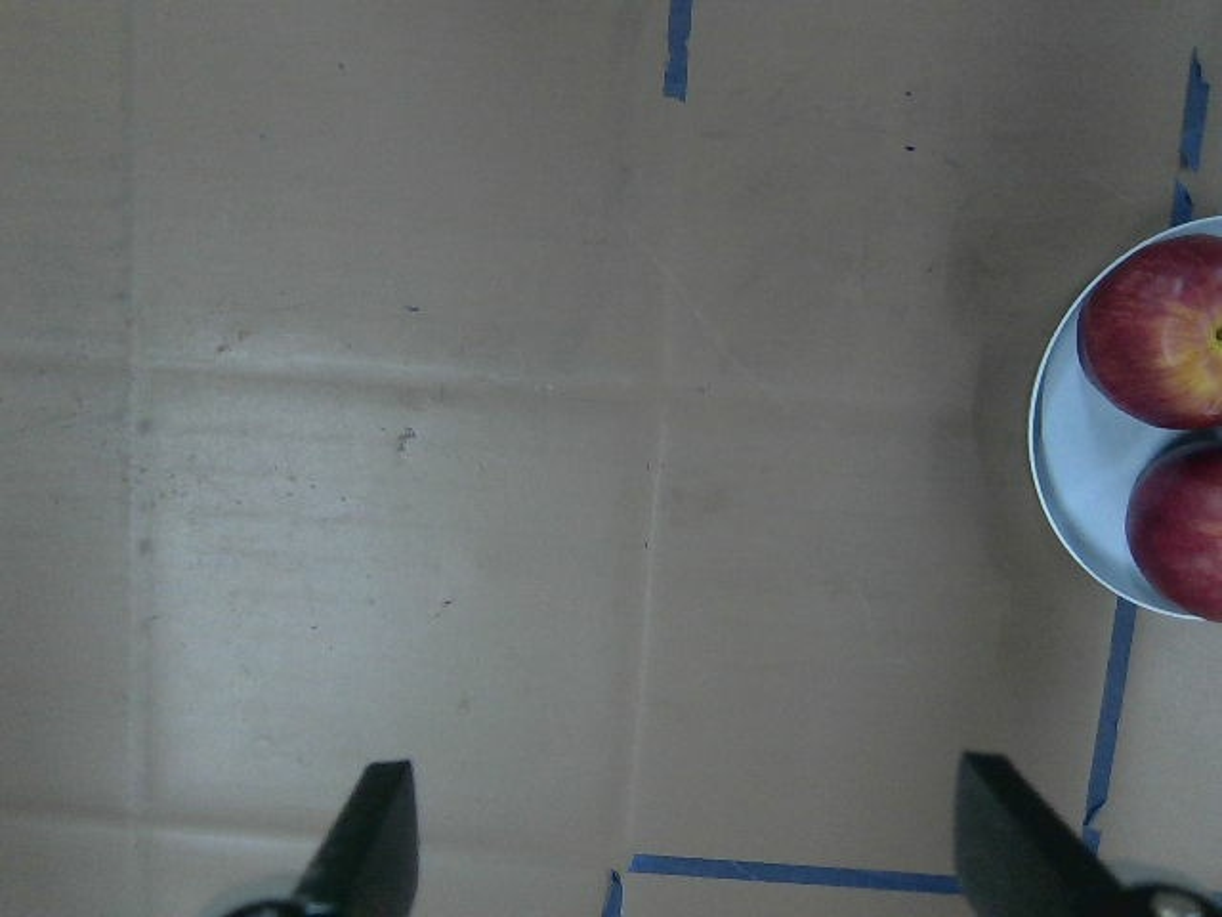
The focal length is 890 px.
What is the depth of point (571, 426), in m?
0.421
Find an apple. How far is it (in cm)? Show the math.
Location: (1152, 316)
Edges: (1150, 245), (1150, 423)
Apparent size = 423 − 245 = 178 px
True size ≈ 7.3 cm
Depth = focal length × true size ÷ apparent size = 890 × 7.3 ÷ 178 = 36.5 cm
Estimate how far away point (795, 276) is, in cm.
41.0
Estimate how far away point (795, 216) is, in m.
0.407
